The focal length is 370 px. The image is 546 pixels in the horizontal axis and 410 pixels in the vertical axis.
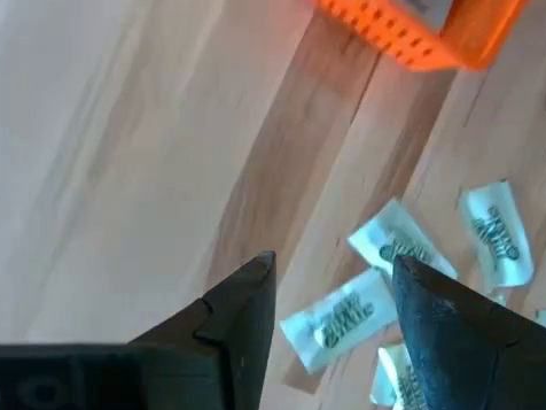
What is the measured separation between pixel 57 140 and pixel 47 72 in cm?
3.4

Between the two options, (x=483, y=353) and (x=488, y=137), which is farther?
(x=488, y=137)

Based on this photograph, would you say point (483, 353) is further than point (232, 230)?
No

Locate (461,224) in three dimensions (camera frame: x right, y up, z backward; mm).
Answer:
(111, -11, -208)

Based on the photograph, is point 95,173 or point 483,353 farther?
point 95,173

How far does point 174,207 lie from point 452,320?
15.8cm

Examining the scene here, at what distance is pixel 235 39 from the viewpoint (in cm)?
19.9

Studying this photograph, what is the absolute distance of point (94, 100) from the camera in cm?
19.7

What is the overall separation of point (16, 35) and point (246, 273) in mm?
186

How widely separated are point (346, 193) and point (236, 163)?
0.062 m

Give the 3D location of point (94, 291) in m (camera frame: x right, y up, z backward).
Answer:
(-0.092, -0.045, -0.199)

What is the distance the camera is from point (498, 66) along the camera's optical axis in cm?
20.7

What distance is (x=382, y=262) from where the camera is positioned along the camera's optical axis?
205mm

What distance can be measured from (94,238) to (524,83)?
257mm

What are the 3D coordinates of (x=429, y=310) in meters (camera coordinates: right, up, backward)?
(0.035, -0.023, -0.079)

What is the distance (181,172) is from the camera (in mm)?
200

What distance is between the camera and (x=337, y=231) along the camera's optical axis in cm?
20.5

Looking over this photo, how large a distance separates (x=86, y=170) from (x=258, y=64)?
0.342 ft

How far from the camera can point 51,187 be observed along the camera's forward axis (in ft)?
0.646

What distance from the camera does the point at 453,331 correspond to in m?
0.069

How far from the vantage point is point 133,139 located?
0.198 metres
